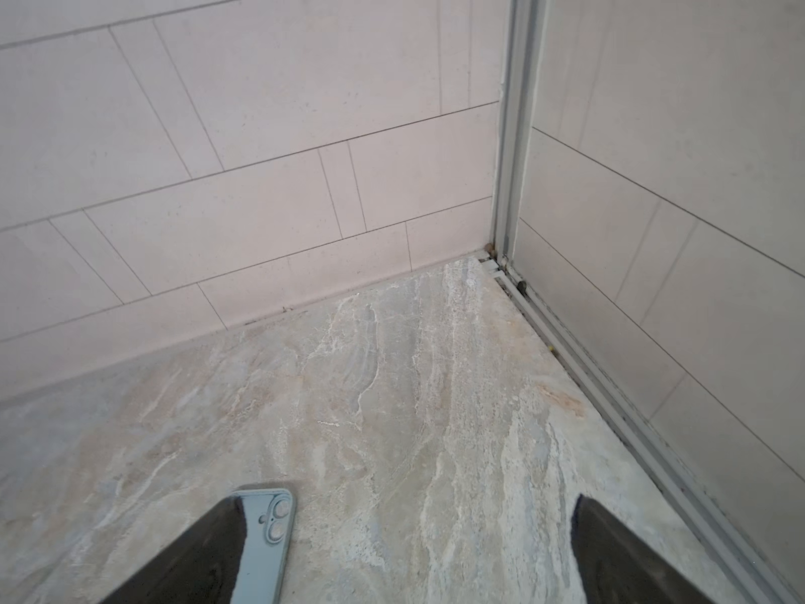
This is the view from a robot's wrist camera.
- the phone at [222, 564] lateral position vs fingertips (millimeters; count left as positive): 42
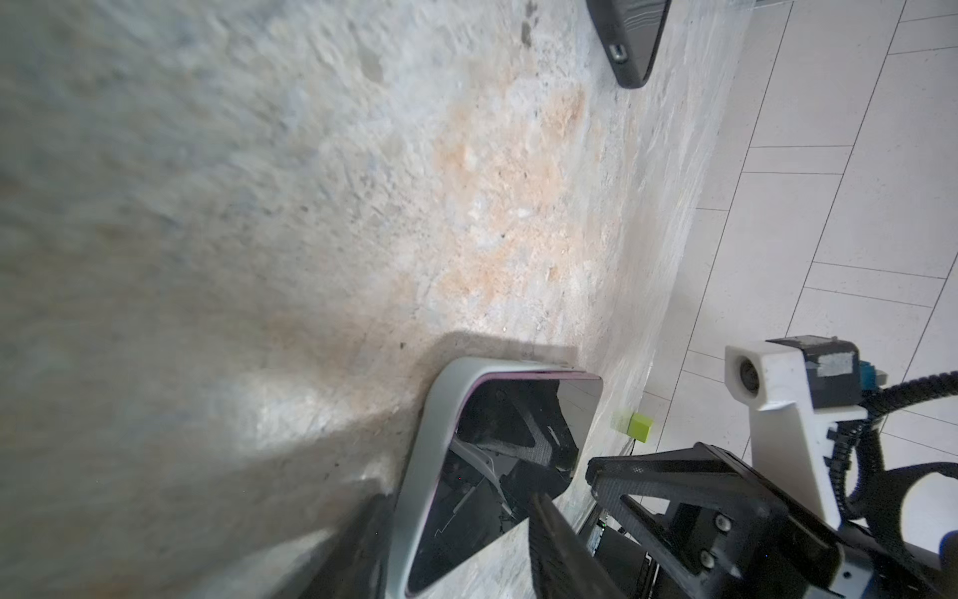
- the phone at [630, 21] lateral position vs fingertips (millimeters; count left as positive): -68
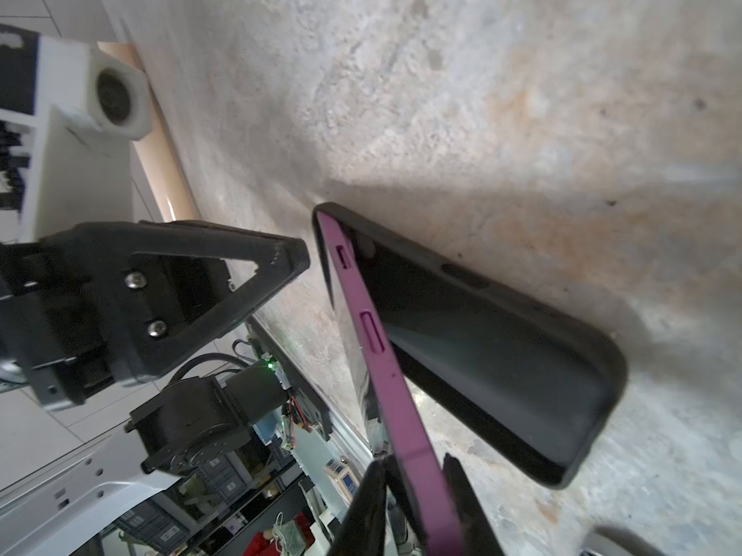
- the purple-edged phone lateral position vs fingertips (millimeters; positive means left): 7
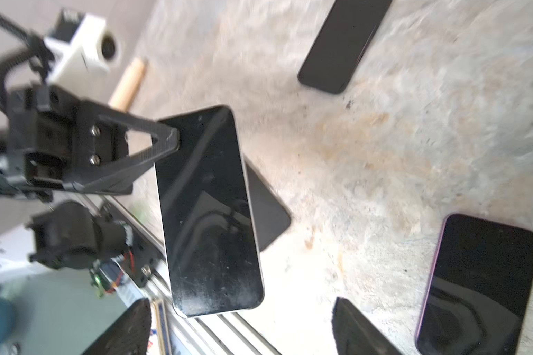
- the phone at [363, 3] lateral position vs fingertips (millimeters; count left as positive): -188
